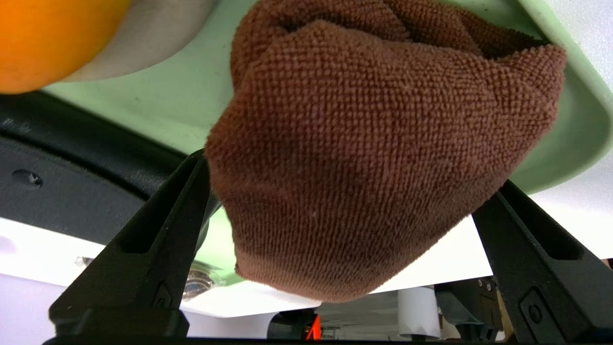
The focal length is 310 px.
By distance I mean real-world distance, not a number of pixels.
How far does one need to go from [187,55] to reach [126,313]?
0.08 m

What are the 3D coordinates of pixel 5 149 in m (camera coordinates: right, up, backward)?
(-0.116, 0.010, -0.118)

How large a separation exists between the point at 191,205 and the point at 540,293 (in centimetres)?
9.2

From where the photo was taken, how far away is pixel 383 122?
0.202 feet

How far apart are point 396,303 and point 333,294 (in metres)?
3.99

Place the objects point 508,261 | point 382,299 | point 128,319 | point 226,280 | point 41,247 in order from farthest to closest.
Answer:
1. point 382,299
2. point 41,247
3. point 226,280
4. point 508,261
5. point 128,319

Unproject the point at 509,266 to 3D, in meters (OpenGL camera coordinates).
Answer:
(0.053, -0.024, -0.081)

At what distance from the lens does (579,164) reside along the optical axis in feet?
0.36

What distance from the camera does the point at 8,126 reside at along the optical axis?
0.379 ft

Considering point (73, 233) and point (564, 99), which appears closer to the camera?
point (564, 99)

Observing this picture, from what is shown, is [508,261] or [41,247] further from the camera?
[41,247]

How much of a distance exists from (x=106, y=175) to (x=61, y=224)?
0.147ft

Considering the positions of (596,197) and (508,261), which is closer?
(508,261)

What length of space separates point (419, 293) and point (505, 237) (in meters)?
3.57

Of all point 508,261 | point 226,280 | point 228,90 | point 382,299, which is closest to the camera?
point 508,261

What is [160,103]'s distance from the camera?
0.13 metres

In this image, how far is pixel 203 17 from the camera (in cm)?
9.0

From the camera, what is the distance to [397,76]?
0.06 metres

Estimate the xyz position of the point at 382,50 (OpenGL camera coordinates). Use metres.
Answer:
(0.015, 0.025, -0.063)

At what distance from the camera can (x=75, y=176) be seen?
0.13m

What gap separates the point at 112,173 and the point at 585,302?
0.523 ft

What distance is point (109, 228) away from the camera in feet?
0.51

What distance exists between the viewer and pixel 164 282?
0.07 meters
